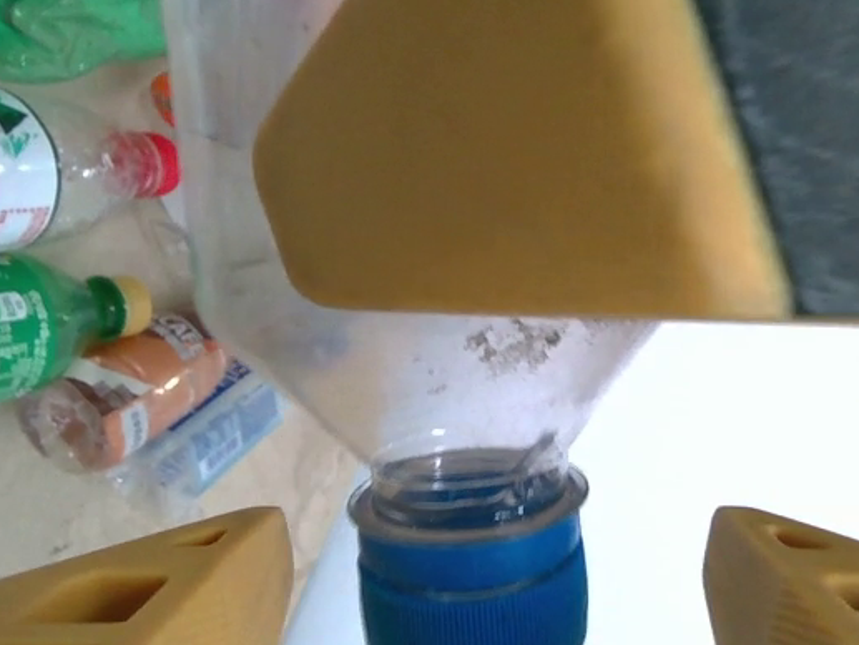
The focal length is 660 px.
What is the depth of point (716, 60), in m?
0.033
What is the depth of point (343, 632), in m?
0.725
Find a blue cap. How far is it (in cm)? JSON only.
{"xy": [481, 619], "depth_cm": 7.7}
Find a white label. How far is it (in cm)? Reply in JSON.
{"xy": [10, 157], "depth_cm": 22.5}
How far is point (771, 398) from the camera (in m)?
0.721
